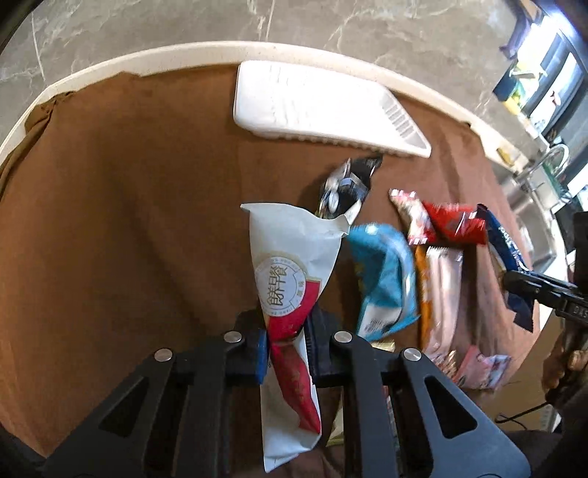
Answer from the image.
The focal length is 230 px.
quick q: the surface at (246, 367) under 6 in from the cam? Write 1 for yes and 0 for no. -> 1
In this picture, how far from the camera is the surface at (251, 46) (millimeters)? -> I'd estimate 277 mm.
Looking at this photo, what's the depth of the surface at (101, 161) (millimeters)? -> Depth: 169 mm.
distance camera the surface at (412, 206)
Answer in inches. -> Its depth is about 9.3 in.
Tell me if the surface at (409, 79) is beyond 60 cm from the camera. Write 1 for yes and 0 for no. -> 0
